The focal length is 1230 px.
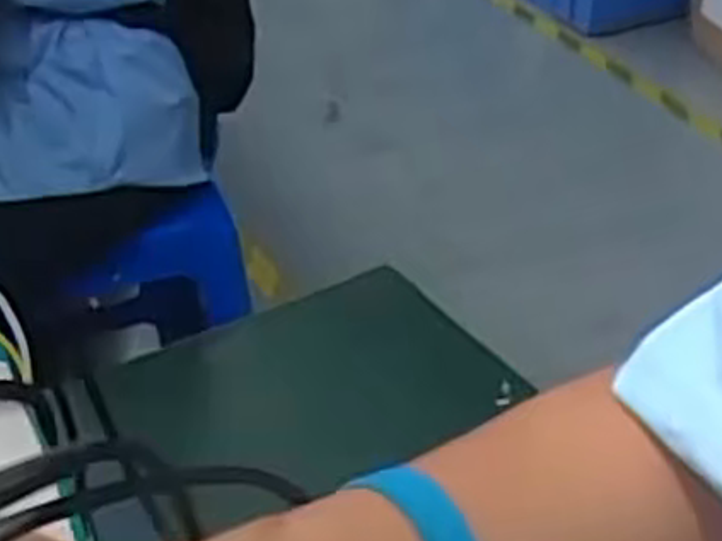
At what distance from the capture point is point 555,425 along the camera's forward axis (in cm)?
41.2

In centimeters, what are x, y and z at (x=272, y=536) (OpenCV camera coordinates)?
(-2.5, 7.5, 34.7)

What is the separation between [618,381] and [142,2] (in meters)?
0.712

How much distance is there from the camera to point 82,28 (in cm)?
96.4

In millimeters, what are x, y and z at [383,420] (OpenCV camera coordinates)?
(16, 114, 940)

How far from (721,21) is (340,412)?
1.779m

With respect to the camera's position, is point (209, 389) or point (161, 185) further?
point (161, 185)

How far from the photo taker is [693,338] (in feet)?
1.391

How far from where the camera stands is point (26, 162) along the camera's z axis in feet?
3.201

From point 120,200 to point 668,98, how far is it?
5.110ft

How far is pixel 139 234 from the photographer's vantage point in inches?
42.96

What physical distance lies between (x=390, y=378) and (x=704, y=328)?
0.529m

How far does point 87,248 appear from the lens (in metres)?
1.067

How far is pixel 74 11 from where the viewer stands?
973 mm

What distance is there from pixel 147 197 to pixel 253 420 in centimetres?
25.4

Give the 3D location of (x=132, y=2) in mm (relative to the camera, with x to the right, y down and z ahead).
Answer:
(-192, -224, 1011)

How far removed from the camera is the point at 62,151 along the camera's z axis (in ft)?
3.229

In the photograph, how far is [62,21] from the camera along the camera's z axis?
96.8 centimetres
